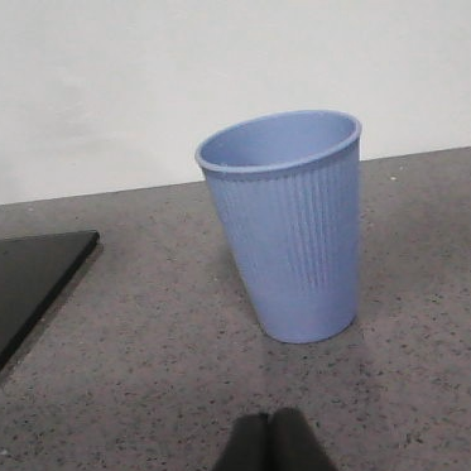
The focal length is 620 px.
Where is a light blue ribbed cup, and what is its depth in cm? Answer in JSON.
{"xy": [288, 227], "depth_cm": 28.3}
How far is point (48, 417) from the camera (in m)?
0.32
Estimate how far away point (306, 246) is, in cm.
29.2
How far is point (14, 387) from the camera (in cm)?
34.5
